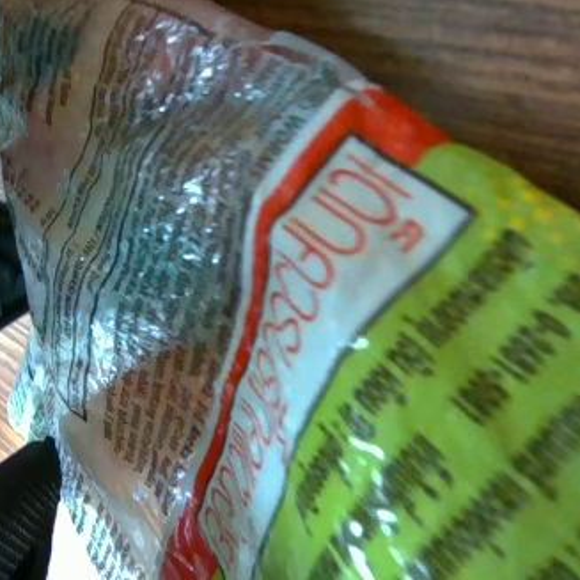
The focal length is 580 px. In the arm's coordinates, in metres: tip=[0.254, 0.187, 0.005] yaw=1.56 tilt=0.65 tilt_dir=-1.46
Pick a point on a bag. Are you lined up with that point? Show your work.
Bag: at (384, 352)
Where the gripper would land if lowered straight down: (234, 470)
Gap right in the image ≈ 0.025 m
Gap up in the image ≈ 0.040 m
Image right, in the arm's axes = (cos(yaw), sin(yaw)) = (cos(1.56), sin(1.56)) = (0.011, 1.000)
Image up, in the arm's axes = (-sin(yaw), cos(yaw)) = (-1.000, 0.011)
Move = gap right · image right + gap up · image up = 0.025 · (0.011, 1.000) + 0.040 · (-1.000, 0.011) = (-0.040, 0.025) m
Target = tip + move = (0.254, 0.187) + (-0.040, 0.025) = (0.214, 0.212) m
Length of the move = √((-0.040)² + 0.025²) = 0.047 m
Lined up (within 0.02 m)? 0.047 ≥ 0.02, so no
